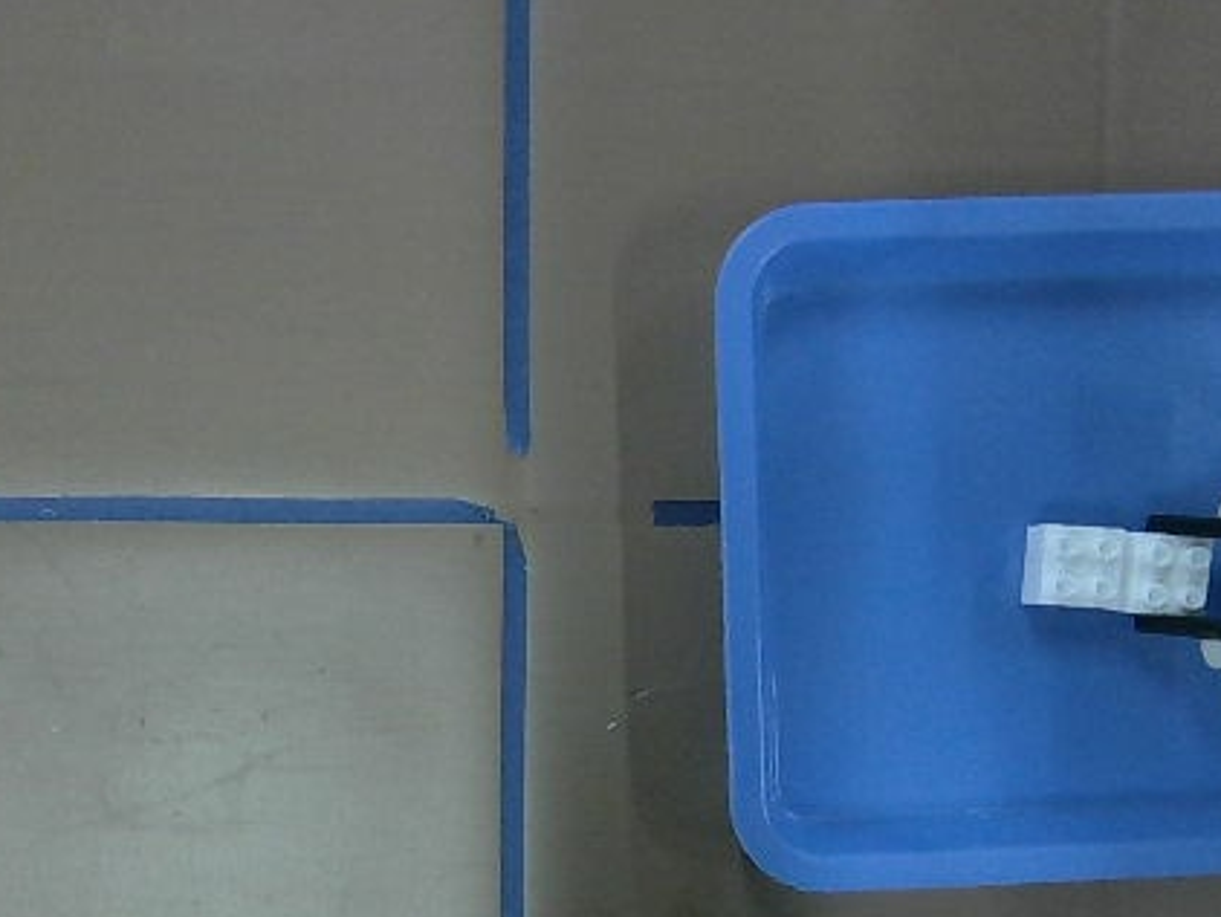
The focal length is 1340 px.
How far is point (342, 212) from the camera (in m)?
0.534
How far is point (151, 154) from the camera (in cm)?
53.2
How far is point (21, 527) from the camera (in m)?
0.540
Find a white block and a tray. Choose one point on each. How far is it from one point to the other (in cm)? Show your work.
White block: pixel (1077, 568), depth ≈ 52.8 cm
Tray: pixel (956, 374), depth ≈ 54.2 cm
Gap across the image ≈ 9.1 cm
Depth gap = 54.2 - 52.8 = 1.4 cm
Straight-line distance = √(gap across the image² + depth gap²) = √(9.1² + 1.4²) = 9.2 cm
